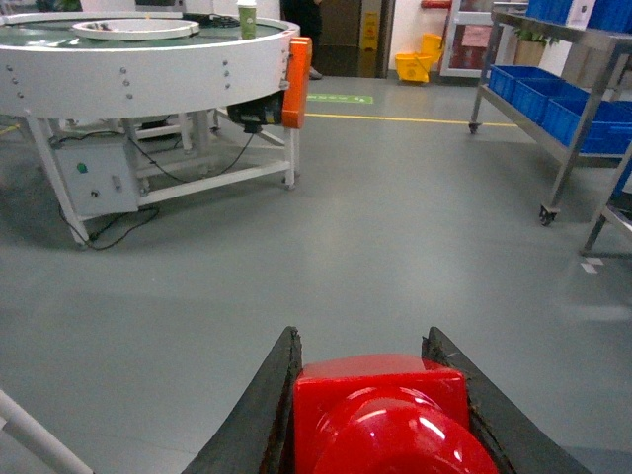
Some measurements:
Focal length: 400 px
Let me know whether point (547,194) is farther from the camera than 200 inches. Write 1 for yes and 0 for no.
0
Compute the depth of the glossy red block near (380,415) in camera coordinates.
2.5 inches
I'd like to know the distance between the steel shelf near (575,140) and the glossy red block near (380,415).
87.2 inches
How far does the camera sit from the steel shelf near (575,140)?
73.0 inches
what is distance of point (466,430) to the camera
2.6 inches
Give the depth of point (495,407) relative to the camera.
2.8 inches
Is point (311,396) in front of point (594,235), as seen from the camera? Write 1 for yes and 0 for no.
1
